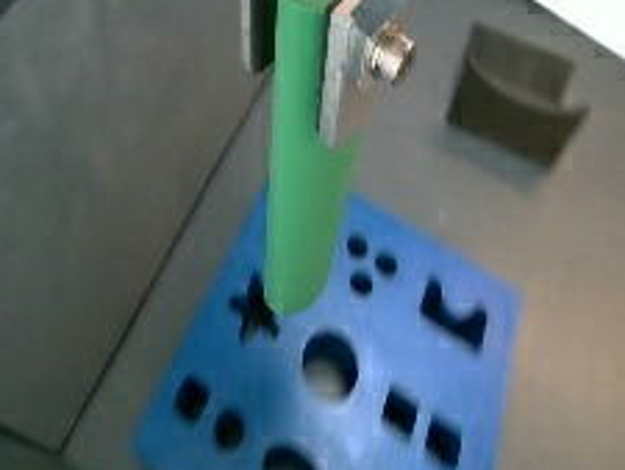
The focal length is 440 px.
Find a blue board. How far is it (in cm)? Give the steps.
Position in the image: (456, 412)
Endpoints: (181, 343), (504, 397)
Size in pixels = sqrt((504 - 181)**2 + (397 - 343)**2) = 327 px
Actual size ~ 24.5 cm
Depth = focal length * actual size / size in pixels = 440 * 24.5 / 327 = 33.0 cm
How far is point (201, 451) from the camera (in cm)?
30.4
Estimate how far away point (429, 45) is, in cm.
56.5
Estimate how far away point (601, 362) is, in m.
0.382
